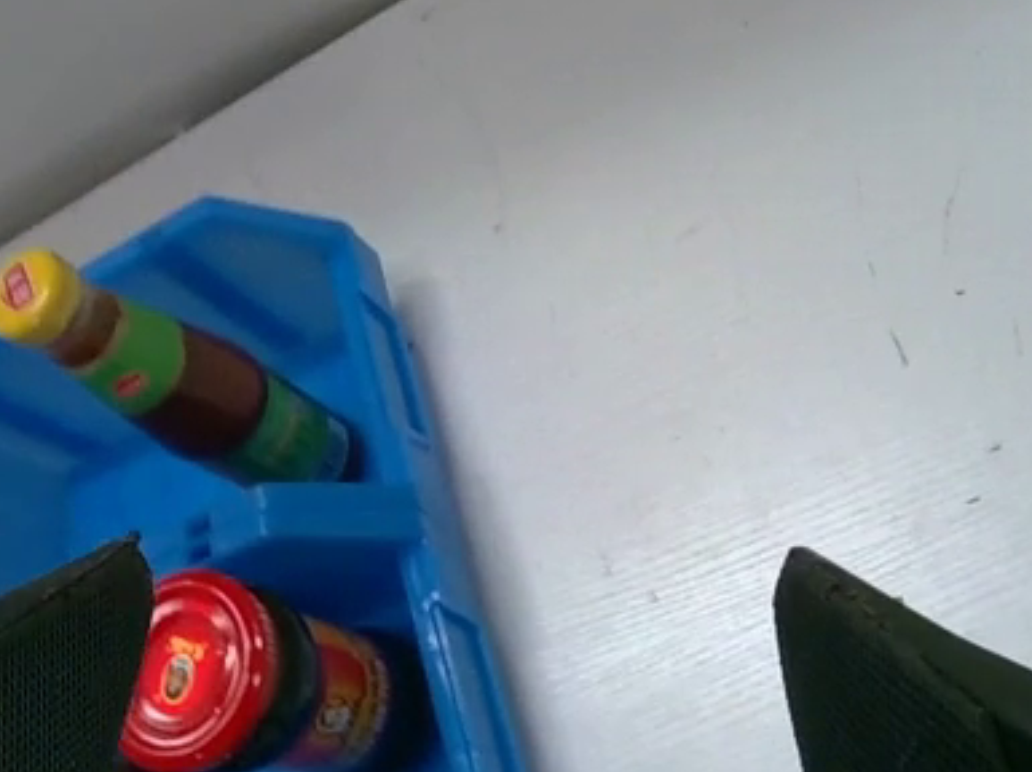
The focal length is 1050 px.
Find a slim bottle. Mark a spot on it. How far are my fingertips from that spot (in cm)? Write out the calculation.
Where the fingertips would meet: pixel (459, 572), depth ≈ 14.9 cm
Slim bottle: pixel (191, 387), depth ≈ 40.1 cm
Ahead = object depth − fingertip depth = 40.1 − 14.9 = 25.2 cm
Right of the fingertips ≈ -11.3 cm
Down from the fingertips ≈ -4.3 cm
Distance = √(ahead² + right² + down²) = √(25.2² + (-11.3)² + (-4.3)²) = 28.0 cm
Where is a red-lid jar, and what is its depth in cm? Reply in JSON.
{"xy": [250, 682], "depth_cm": 32.9}
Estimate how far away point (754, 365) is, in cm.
44.4
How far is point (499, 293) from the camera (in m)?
0.509
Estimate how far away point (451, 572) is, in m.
0.422
